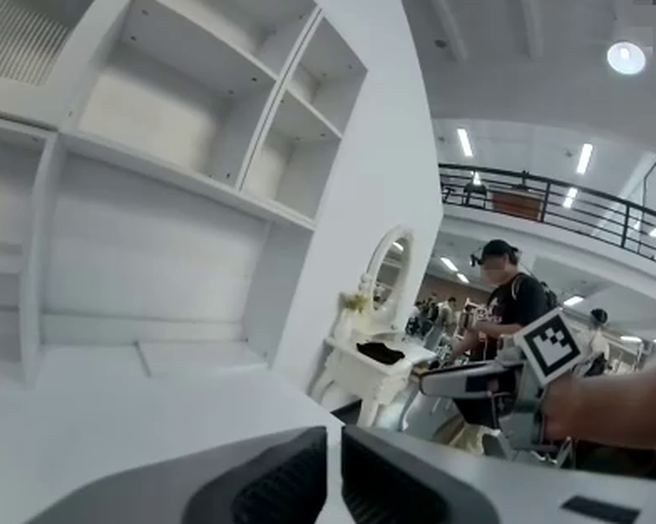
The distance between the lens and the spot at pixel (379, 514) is 6 centimetres.
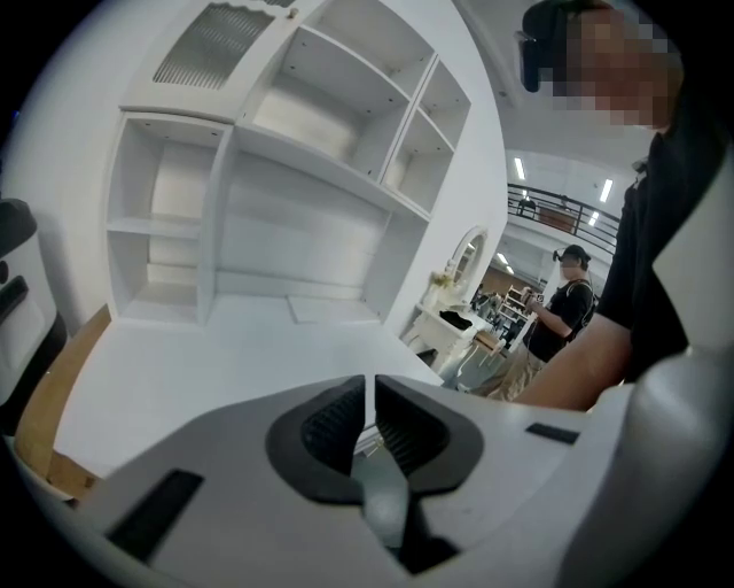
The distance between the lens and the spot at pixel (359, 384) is 9 centimetres.
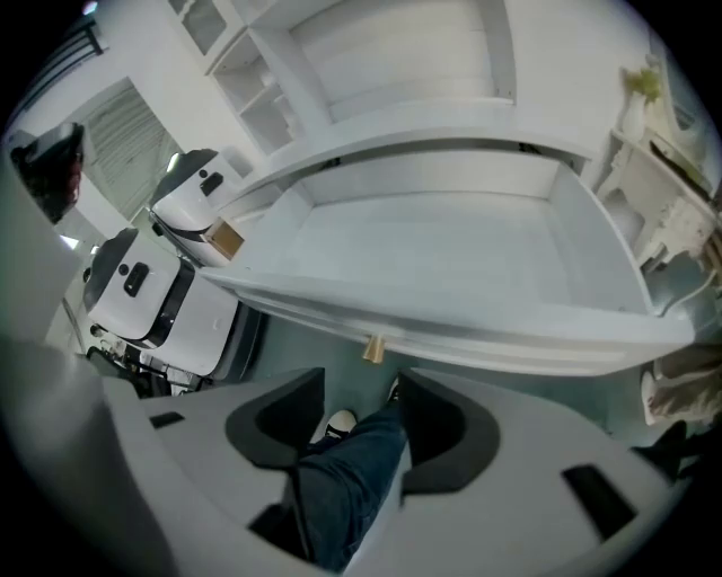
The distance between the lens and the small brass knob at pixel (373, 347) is 15 centimetres.
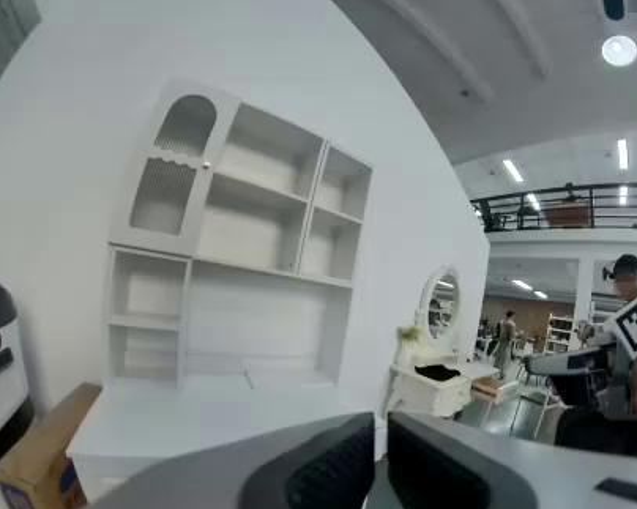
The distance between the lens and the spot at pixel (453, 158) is 512 centimetres.
